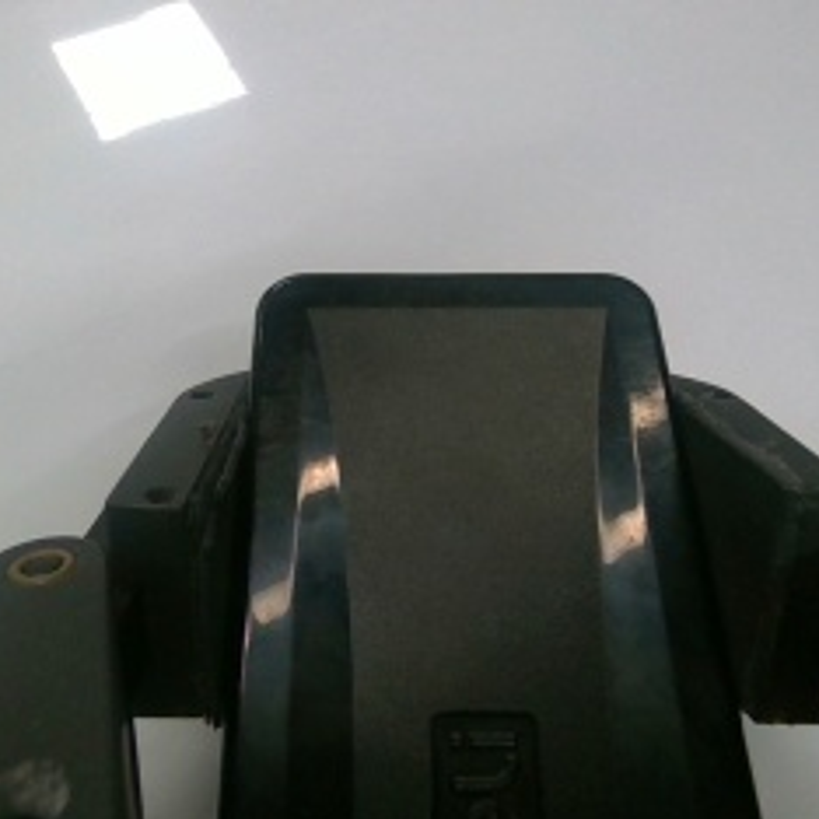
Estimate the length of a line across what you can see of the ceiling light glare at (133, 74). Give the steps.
Real span ≈ 3.6 cm
Edge pixels: (78, 93), (221, 46)
Apparent span = √((221 − 78)² + (93 − 46)²) = 151 px
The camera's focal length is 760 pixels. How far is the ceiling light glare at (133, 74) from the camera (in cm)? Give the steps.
Distance from the camera = focal length × real span ÷ apparent span = 760 × 3.6 ÷ 151 = 18.1 cm
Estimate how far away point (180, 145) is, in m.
0.169
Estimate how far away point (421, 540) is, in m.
0.083
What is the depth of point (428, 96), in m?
0.177
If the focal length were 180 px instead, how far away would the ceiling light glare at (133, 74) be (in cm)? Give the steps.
Distance from the camera = focal length × real span ÷ apparent span = 180 × 3.6 ÷ 151 = 4.3 cm
